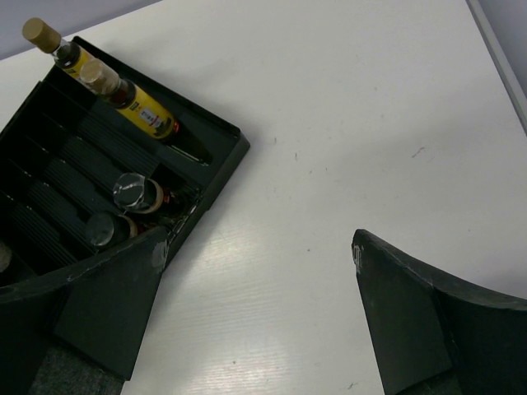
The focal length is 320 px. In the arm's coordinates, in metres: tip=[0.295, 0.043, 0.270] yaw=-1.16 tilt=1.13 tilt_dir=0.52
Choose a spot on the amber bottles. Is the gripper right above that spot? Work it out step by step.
Amber bottles: at (144, 111)
Spot straight below the gripper: (317, 260)
Error right in the picture ≈ -0.196 m
Error up in the picture ≈ 0.176 m
Picture right, in the arm's axes = (cos(yaw), sin(yaw)) = (cos(-1.16), sin(-1.16)) = (0.399, -0.917)
Picture up, in the arm's axes = (-sin(yaw), cos(yaw)) = (0.917, 0.399)
Move = error right × picture right + error up × picture up = -0.196 × (0.399, -0.917) + 0.176 × (0.917, 0.399) = (0.083, 0.250) m
Target = tip + move = (0.295, 0.043) + (0.083, 0.250) = (0.378, 0.293) m
Distance to move = √(0.083² + 0.250²) = 0.263 m
Lined up (within 0.02 m)? 0.263 ≥ 0.02, so no
